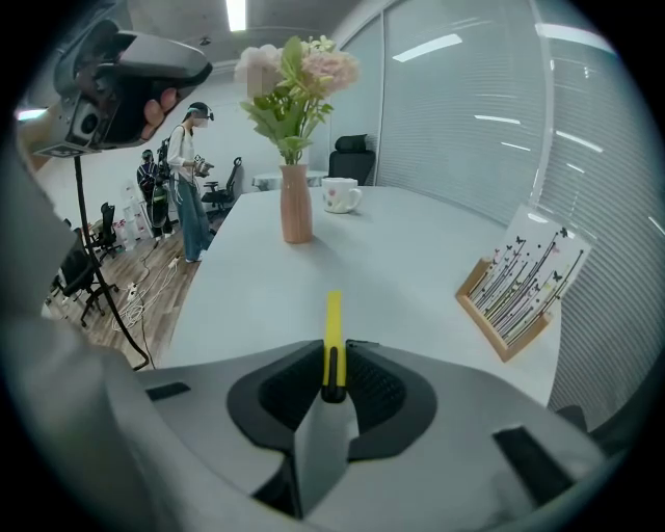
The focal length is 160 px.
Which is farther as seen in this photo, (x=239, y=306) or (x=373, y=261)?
(x=373, y=261)

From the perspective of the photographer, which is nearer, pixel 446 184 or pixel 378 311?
pixel 378 311

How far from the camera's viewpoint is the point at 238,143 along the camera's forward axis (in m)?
2.28

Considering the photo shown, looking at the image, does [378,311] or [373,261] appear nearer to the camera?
[378,311]

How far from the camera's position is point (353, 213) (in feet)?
1.42

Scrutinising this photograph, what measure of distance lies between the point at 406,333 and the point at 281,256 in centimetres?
20.2

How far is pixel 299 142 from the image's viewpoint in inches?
6.14

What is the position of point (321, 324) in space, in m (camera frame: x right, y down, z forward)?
(-0.011, 0.059, 0.143)

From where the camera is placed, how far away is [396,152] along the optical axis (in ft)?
3.12

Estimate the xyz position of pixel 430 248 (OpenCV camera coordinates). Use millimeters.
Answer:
(190, -27, 276)

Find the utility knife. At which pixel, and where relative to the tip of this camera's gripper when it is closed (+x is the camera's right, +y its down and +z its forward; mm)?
(334,322), offset (8, 0, 27)

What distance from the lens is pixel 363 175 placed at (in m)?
1.23

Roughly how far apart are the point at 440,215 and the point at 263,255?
1.877ft

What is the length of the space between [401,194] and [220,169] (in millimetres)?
3386

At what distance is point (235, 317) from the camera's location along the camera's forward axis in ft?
0.47

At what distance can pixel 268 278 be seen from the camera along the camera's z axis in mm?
194

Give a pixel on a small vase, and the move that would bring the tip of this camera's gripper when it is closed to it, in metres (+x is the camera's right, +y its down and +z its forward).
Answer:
(295, 203), offset (-0.054, -0.150, 0.135)

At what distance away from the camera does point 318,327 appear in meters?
0.14

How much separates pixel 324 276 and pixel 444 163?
37.94 inches
